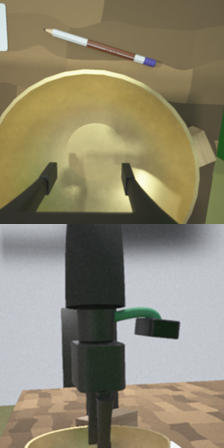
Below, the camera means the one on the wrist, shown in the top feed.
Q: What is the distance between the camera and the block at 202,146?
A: 18.0 cm.
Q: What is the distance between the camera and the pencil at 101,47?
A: 18.5 cm.
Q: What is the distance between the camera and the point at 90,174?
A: 20.7 cm.
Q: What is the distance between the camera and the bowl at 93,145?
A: 20.2 cm.
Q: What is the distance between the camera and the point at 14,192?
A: 16.3 cm.
